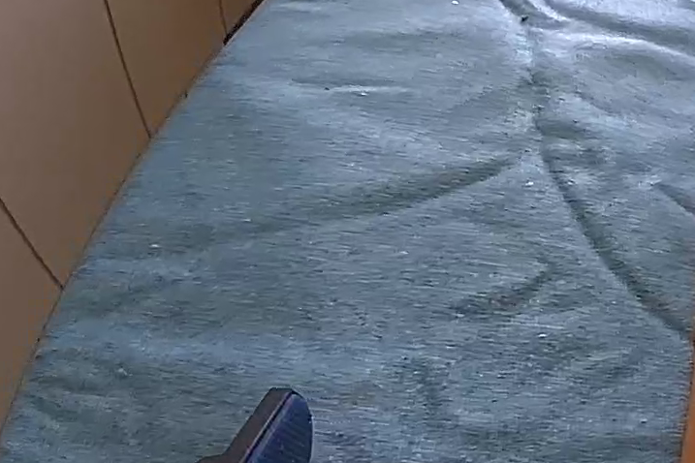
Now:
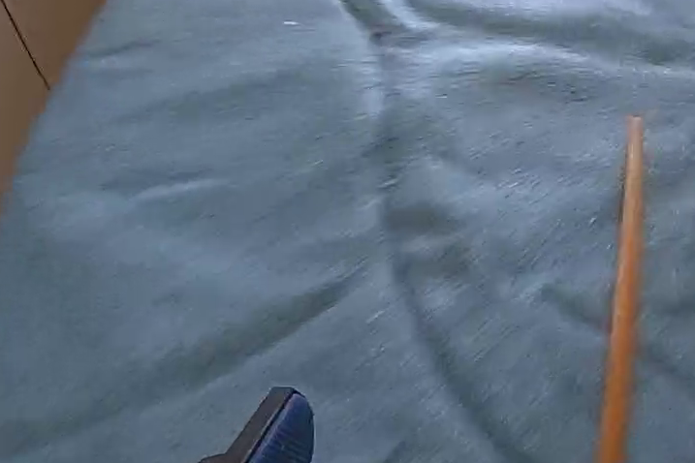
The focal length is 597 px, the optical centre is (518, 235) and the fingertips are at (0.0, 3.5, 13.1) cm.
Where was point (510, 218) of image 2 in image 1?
[631, 138]
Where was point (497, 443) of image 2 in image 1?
[624, 277]
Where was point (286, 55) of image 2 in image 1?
[451, 20]
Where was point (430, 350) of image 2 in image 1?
[573, 209]
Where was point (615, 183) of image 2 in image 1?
out of view
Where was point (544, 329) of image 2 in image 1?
[658, 208]
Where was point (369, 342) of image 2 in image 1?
[526, 198]
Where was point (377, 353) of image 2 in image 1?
[532, 206]
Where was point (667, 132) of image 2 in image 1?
out of view
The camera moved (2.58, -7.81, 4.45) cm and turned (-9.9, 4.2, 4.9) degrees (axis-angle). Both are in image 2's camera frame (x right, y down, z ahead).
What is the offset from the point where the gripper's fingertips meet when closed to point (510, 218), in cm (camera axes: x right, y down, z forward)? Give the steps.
In image 1: (631, 138)
Lens distortion: small
Corrected for the turn = (631, 138) rotated by (9.9, -4.2, -4.9) degrees = (577, 22)
Disparity in y = 22 − 218 = -196 px
Pixels from centre = 22 − 235 = -213 px
Depth = (focal length × move down − pixels from centre × move ahead) / disparity = (597 × (-7.81) − (-213) × 4.45) / (-196) = (-4662.57 − (-947.85)) / (-196) = -3714.72 / (-196) = 19.0 cm
Right of the camera = (x − centre x) × depth / focal length = (510 − 518) × 19.0 / 597 = -0.3 cm
Down from the camera = (y − centre y) × depth / focal length = (218 − 235) × 19.0 / 597 = -0.5 cm
From the fingertips = (right, down, depth) − fingertips = (-0.3, -0.5, 19.0) − (0.0, 3.5, 13.1) = (-0.3, -4.0, 5.9) cm
Between the fingers? no
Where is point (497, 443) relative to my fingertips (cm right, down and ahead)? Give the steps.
In image 1: (624, 277)
Lens distortion: small
Corrected for the turn = (624, 277) rotated by (9.9, -4.2, -4.9) degrees = (578, 166)
Disparity in y = 166 − 443 = -277 px
Pixels from centre = 166 − 235 = -69 px
Depth = (focal length × move down − pixels from centre × move ahead) / disparity = (597 × (-7.81) − (-69) × 4.45) / (-277) = (-4662.57 − (-307.05)) / (-277) = -4355.52 / (-277) = 15.7 cm
Right of the camera ≈ -0.6 cm
Down from the camera ≈ 5.7 cm
From the fingertips = (right, down, depth) − fingertips = (-0.6, 5.7, 15.7) − (0.0, 3.5, 13.1) = (-0.6, 2.2, 2.6) cm
Between the fingers? no
